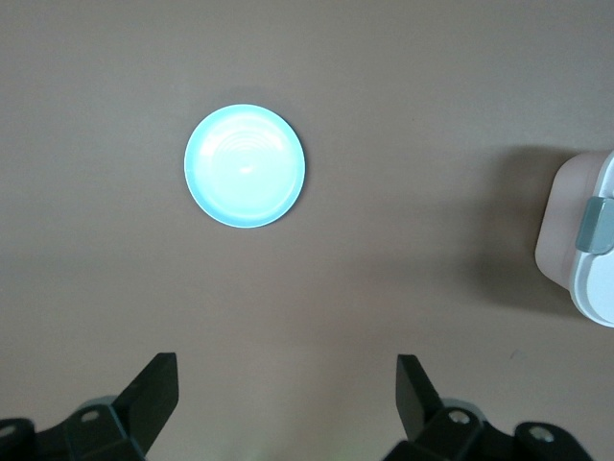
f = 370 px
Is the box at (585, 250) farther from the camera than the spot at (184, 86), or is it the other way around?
the spot at (184, 86)
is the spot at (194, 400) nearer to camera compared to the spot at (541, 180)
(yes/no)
no
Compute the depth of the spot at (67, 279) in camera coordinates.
0.628 m
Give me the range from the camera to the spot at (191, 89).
0.562 m
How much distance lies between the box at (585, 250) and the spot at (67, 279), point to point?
0.763 m
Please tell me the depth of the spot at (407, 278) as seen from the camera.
0.602 m
